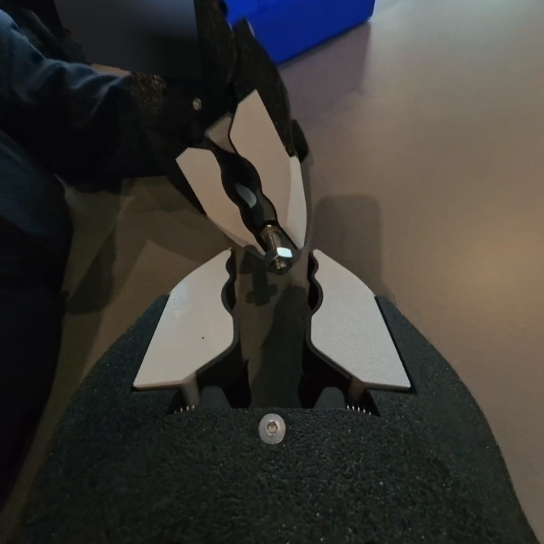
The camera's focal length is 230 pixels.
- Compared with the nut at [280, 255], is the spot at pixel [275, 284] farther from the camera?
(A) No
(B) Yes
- B
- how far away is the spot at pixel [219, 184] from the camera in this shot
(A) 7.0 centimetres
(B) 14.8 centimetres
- B
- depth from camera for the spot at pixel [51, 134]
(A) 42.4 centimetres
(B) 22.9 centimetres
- B
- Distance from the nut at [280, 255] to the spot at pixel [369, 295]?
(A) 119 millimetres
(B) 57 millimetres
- B
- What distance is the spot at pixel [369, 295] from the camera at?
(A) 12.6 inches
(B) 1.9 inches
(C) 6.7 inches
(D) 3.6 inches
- D
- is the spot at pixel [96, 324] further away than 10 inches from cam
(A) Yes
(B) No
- B
